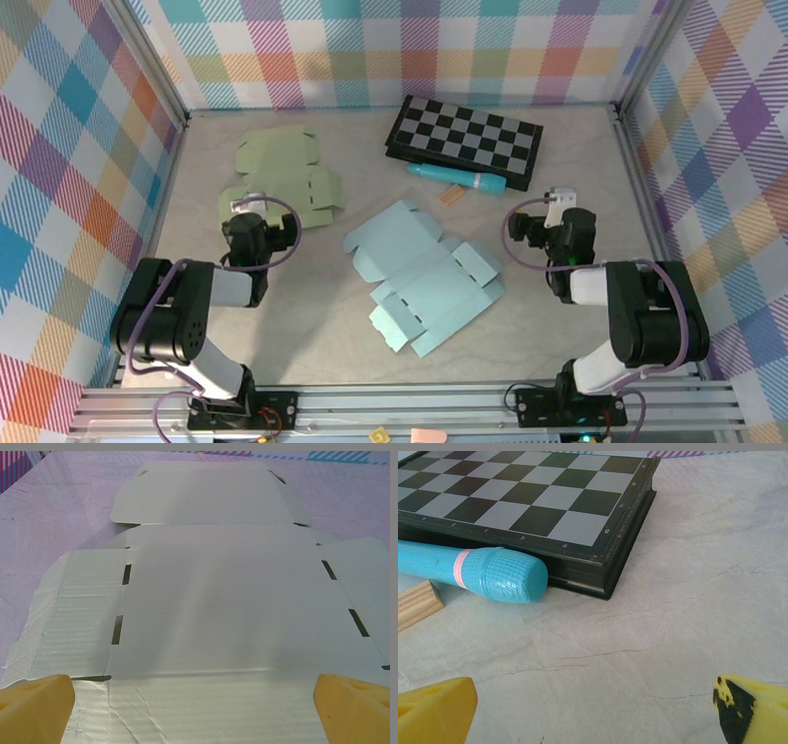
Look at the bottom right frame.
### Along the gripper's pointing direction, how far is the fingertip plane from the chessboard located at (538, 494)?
19.8 cm

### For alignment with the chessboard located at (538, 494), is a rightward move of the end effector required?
no

